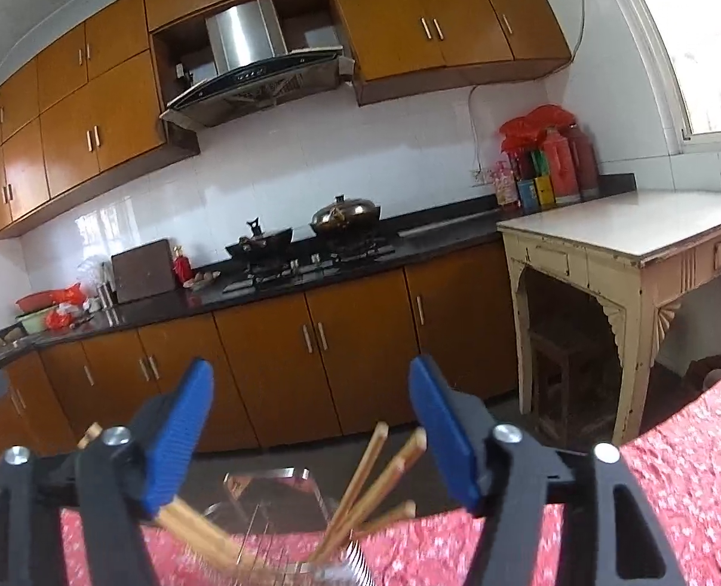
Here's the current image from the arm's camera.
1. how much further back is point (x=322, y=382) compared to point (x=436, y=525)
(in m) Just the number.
1.05
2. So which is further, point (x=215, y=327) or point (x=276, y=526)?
point (x=215, y=327)
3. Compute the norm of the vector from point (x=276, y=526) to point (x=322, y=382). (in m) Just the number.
1.13
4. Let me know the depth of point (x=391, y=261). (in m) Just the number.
1.29
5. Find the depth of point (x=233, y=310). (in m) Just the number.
1.31
